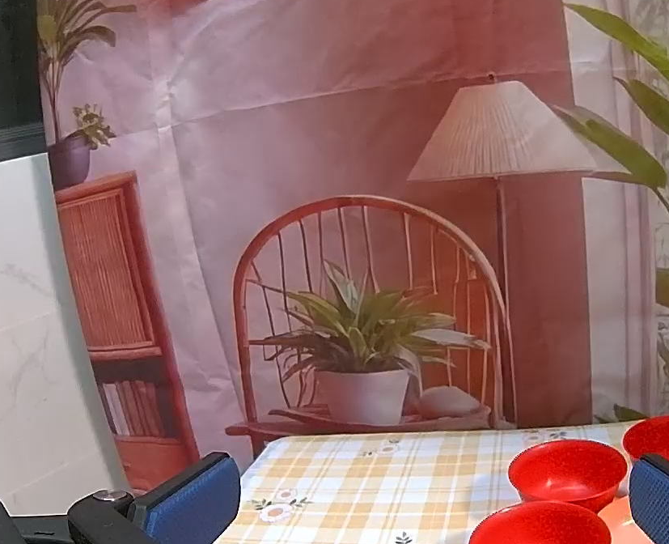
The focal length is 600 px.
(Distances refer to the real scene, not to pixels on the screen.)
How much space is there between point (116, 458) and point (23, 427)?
234 mm

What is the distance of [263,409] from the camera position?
0.968 m

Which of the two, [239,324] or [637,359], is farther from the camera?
[239,324]

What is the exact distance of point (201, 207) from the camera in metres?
0.918

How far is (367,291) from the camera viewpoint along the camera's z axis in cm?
86.1

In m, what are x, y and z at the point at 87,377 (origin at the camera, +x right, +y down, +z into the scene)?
(-0.525, 0.210, 1.189)

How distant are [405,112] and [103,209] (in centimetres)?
52.6

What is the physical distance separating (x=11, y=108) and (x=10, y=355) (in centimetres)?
55.1

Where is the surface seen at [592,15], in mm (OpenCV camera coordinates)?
(318, -338, 682)

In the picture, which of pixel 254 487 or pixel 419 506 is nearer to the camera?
pixel 419 506

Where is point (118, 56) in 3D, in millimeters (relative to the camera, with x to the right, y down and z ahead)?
(-363, -353, 911)

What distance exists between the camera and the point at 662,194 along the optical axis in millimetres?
703

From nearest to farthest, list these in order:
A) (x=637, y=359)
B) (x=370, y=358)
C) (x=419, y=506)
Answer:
(x=419, y=506) → (x=637, y=359) → (x=370, y=358)

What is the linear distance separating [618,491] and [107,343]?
863mm

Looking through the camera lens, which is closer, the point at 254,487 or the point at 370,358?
the point at 254,487

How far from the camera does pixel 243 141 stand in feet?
2.869

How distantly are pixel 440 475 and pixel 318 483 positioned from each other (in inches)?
5.85

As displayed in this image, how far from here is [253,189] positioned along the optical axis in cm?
88.4

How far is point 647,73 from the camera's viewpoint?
2.212 feet

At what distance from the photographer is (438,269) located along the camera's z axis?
2.698ft

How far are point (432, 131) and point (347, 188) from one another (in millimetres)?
141

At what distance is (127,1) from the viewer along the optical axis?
2.914 feet

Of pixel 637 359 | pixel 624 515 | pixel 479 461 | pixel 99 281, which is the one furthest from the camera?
pixel 99 281
